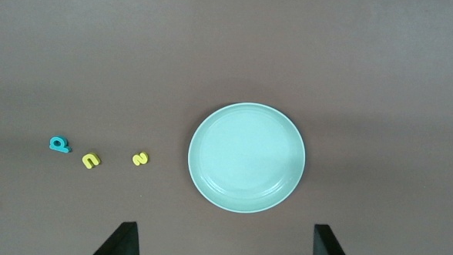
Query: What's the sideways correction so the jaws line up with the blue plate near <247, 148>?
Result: Right: 0.5 in.
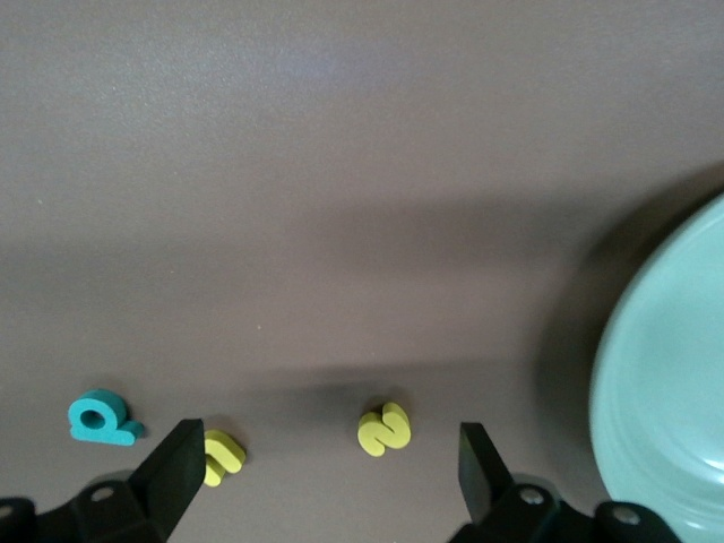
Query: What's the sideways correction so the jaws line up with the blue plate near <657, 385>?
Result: Right: 5.7 in.
